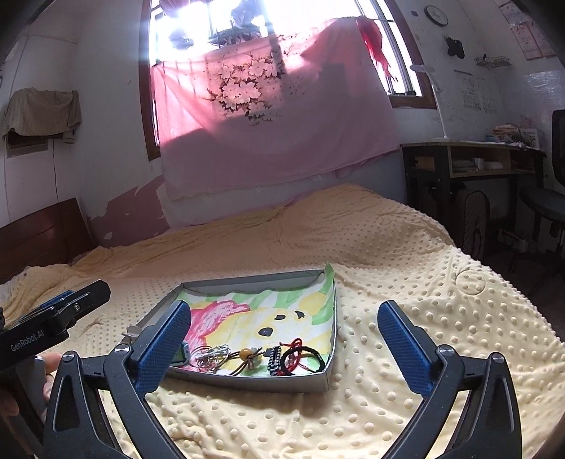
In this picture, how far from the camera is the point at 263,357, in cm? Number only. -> 25.0
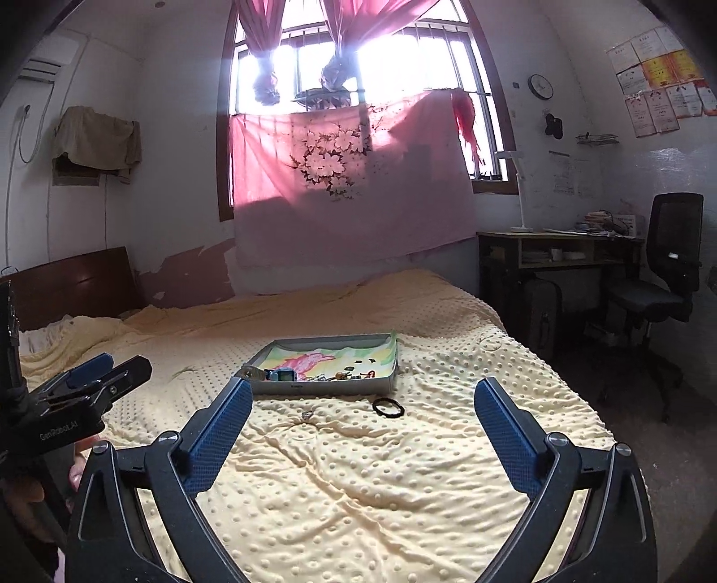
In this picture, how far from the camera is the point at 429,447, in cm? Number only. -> 31.8
